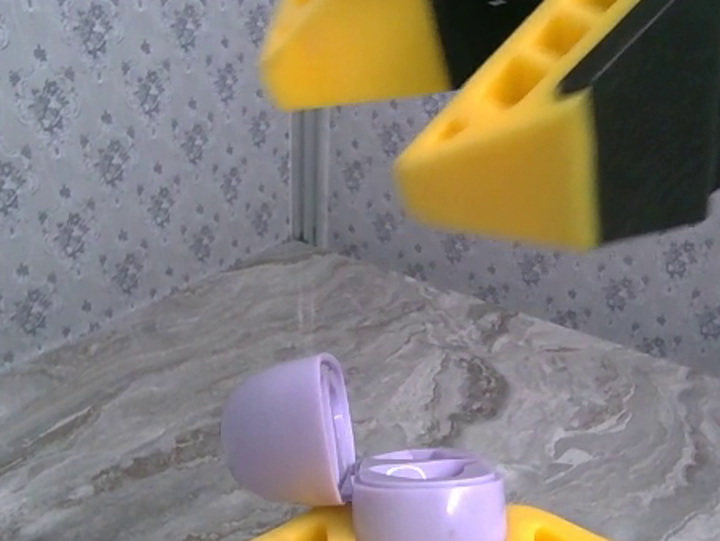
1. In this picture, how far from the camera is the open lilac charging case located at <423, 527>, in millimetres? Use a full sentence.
The distance from the camera to the open lilac charging case located at <423, 527> is 65 millimetres.
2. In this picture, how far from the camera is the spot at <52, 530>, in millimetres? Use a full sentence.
The distance from the camera to the spot at <52, 530> is 448 millimetres.
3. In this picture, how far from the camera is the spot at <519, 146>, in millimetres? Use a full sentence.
The distance from the camera to the spot at <519, 146> is 102 millimetres.
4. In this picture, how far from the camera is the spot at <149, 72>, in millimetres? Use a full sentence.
The distance from the camera to the spot at <149, 72> is 699 millimetres.
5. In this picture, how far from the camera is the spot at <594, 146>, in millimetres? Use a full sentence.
The distance from the camera to the spot at <594, 146> is 100 millimetres.
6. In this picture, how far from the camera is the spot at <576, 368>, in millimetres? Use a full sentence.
The distance from the camera to the spot at <576, 368> is 665 millimetres.
